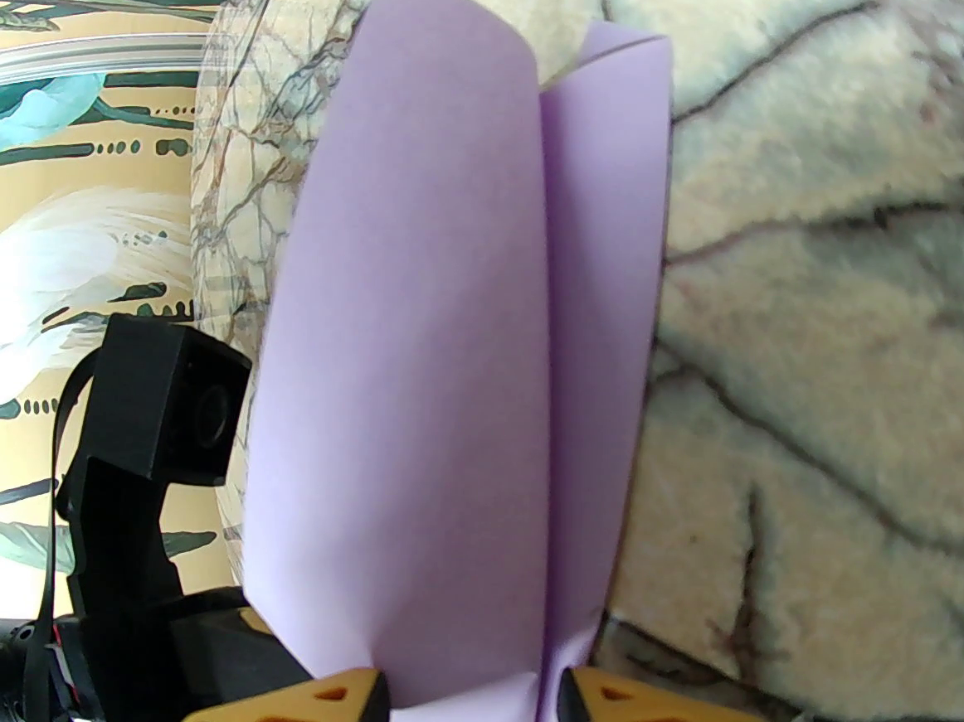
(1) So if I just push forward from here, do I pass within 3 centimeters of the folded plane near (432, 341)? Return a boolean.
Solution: False
